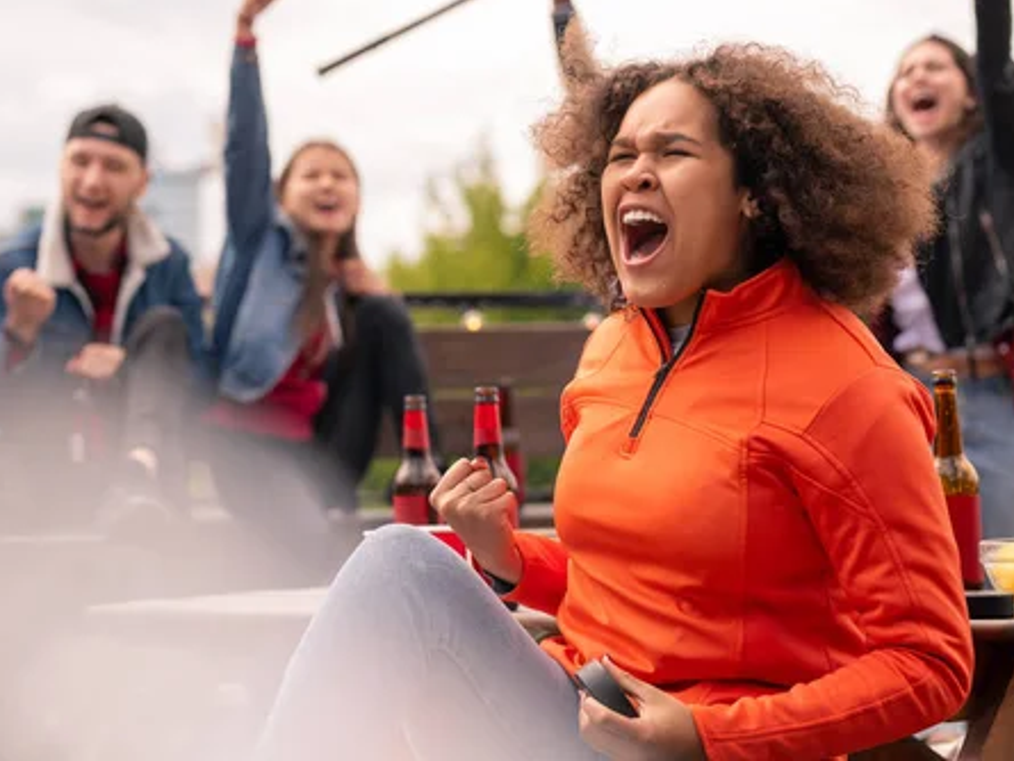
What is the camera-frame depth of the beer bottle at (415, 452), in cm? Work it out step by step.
Opposite edges: (422, 395), (412, 525)
Physical size parallel to the image plane ~ 25.2 cm
Size in the image = sqrt((422 - 412)**2 + (525 - 395)**2) = 130 px
Focal length ~ 1560 px
Depth = focal length * physical size / size in the image = 1560 * 25.2 / 130 = 302.4 cm
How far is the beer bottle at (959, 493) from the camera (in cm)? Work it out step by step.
Opposite edges: (934, 377), (983, 584)
Physical size parallel to the image plane ~ 32.8 cm
Size in the image = sqrt((983 - 934)**2 + (584 - 377)**2) = 213 px
Depth = focal length * physical size / size in the image = 1560 * 32.8 / 213 = 240.2 cm
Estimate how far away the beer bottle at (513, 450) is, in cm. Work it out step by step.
Opposite edges: (502, 383), (522, 502)
Physical size parallel to the image plane ~ 33.4 cm
Size in the image = sqrt((522 - 502)**2 + (502 - 383)**2) = 121 px
Depth = focal length * physical size / size in the image = 1560 * 33.4 / 121 = 430.6 cm
